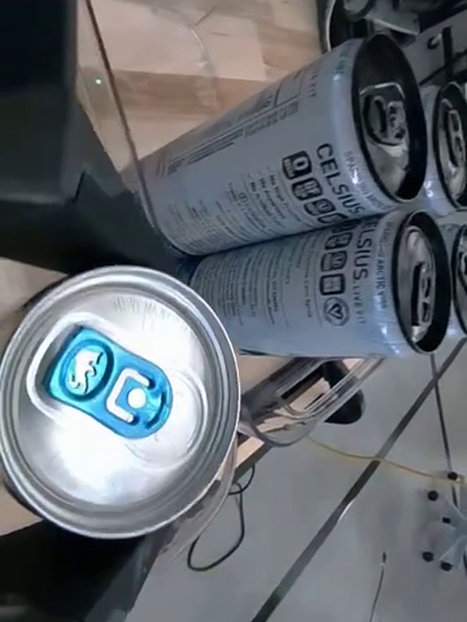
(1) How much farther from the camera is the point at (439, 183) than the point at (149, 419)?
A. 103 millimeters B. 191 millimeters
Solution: A
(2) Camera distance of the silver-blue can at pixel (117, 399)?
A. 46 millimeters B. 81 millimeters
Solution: B
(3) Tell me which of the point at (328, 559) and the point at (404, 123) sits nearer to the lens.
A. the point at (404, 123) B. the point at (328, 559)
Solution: A
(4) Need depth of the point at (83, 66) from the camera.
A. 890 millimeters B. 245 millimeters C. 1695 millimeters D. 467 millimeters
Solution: B
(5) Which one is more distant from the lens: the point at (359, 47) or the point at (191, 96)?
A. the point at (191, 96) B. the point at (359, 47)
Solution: A
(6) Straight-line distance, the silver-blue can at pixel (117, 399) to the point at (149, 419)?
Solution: 8 millimeters
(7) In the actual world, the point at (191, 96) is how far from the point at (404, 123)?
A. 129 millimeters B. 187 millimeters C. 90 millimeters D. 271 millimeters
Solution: B
